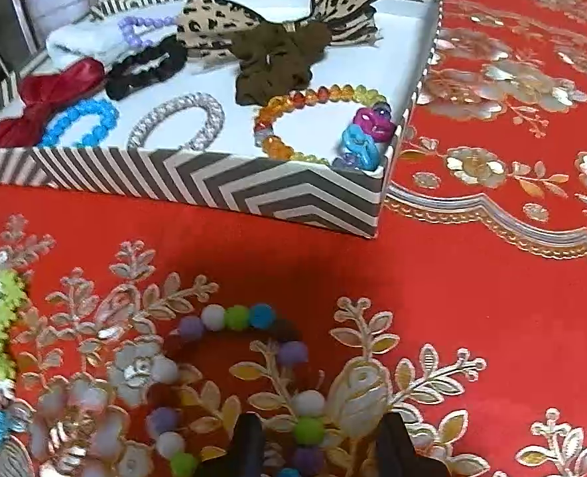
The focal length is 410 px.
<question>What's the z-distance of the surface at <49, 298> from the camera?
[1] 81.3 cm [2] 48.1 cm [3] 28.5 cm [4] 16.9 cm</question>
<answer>4</answer>
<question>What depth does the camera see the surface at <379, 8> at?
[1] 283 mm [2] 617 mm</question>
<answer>1</answer>
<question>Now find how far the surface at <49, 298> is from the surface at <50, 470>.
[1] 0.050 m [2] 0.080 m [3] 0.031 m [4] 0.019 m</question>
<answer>2</answer>
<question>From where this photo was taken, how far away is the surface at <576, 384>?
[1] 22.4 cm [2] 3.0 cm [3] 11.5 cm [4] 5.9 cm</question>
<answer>3</answer>
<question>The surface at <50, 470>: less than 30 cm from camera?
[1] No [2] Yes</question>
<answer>2</answer>
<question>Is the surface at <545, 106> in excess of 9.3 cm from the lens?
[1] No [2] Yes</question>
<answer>2</answer>
